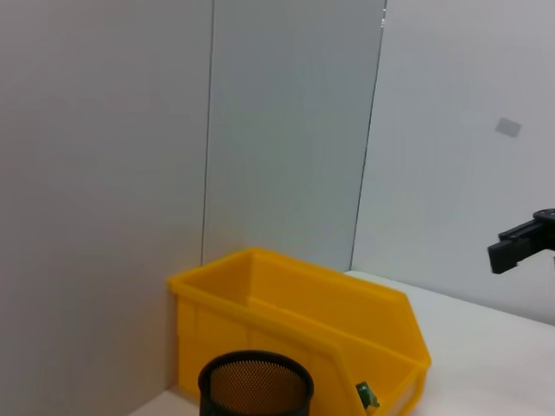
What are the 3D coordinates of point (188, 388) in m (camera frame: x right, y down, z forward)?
(-0.087, 0.177, 0.532)

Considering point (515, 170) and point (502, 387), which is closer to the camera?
point (502, 387)

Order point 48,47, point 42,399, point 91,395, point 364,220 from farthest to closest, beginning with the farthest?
point 364,220, point 91,395, point 42,399, point 48,47

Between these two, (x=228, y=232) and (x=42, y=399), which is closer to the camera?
(x=42, y=399)

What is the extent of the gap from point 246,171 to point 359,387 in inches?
9.54

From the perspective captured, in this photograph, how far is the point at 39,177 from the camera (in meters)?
0.363

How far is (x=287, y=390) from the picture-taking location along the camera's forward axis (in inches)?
15.79

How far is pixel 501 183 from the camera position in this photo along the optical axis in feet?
2.531

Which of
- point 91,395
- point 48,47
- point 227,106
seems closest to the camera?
point 48,47

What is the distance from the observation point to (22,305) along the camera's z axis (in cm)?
37.4

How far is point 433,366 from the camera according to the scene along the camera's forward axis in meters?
0.628

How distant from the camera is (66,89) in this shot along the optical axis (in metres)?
0.366

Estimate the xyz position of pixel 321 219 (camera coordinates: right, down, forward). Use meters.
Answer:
(0.062, 0.016, 0.770)

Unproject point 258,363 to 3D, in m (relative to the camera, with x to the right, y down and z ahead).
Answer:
(-0.014, 0.120, 0.417)

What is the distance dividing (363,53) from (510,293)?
1.327 feet

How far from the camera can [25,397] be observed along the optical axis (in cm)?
39.4

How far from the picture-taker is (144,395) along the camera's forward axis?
0.512 meters

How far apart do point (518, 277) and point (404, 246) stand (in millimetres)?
165

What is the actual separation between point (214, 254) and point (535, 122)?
1.551 feet

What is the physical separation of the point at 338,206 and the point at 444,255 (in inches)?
7.07

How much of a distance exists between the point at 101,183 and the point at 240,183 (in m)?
0.187

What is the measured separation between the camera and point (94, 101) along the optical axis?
387 millimetres

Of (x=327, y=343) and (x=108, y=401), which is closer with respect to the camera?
(x=327, y=343)
